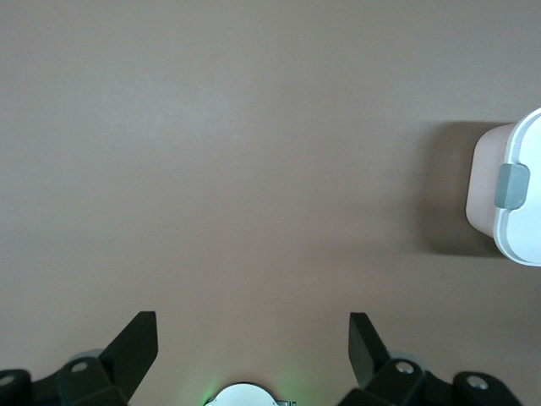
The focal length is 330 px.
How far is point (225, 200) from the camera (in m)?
0.646
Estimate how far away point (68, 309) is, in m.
0.694
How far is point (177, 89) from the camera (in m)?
0.613
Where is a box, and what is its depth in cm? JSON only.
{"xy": [516, 200], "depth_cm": 47.0}
